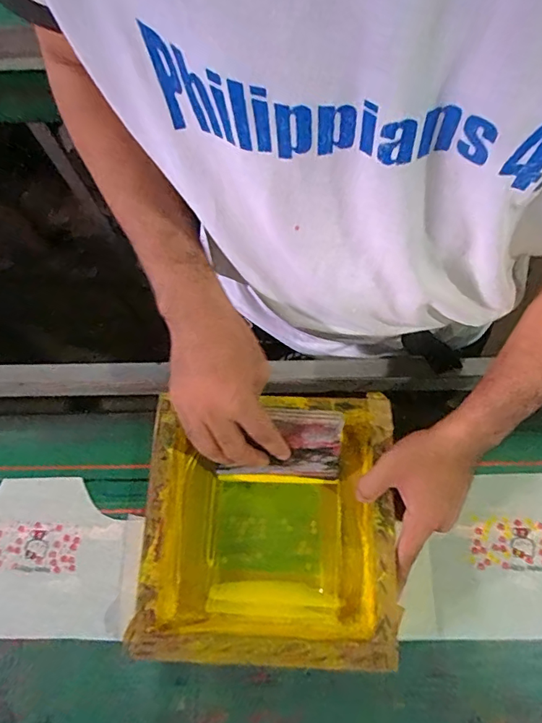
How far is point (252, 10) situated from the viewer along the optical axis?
19.8 cm

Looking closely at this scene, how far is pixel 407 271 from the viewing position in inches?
13.08

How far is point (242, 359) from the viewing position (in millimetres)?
405

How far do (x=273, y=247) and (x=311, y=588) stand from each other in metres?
0.341

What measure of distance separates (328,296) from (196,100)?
0.177m

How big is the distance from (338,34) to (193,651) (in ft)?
1.535

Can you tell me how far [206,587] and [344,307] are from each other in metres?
0.314

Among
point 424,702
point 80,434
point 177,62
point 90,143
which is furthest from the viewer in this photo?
point 80,434

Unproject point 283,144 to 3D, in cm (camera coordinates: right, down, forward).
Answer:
(0.6, -11.6, 25.6)

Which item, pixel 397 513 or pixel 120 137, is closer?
pixel 120 137

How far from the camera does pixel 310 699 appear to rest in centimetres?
46.3

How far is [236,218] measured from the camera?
1.147 feet

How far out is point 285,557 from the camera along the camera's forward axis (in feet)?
1.629

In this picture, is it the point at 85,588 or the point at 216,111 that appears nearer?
the point at 216,111

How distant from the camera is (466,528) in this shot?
494 millimetres

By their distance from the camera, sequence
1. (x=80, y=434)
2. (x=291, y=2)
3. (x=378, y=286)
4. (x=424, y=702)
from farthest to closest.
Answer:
(x=80, y=434) → (x=424, y=702) → (x=378, y=286) → (x=291, y=2)

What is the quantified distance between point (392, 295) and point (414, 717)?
39.6 centimetres

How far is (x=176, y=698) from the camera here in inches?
18.26

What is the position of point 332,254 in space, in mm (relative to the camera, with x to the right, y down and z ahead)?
(43, -75, 336)

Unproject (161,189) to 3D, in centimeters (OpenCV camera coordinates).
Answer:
(-8.9, -14.0, 39.1)

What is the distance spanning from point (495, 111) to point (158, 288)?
286 mm

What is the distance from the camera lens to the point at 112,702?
46.4 cm

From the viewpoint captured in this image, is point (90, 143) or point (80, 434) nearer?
point (90, 143)
